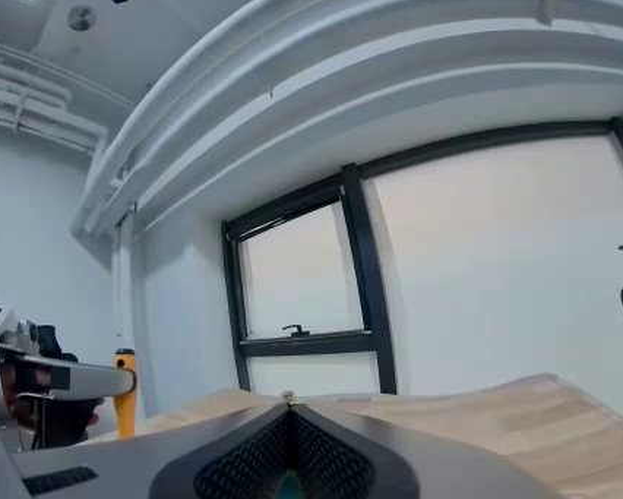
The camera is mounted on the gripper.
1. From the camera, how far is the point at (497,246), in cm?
About 81.7 cm.
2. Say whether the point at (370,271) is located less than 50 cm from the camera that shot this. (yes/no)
No.
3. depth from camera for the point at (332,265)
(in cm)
111.2 cm from the camera.
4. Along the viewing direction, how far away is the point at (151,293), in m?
It's 1.309 m away.
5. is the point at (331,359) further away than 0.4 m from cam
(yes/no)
Yes.
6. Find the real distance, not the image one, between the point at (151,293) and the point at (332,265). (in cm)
My estimate is 125.8 cm.
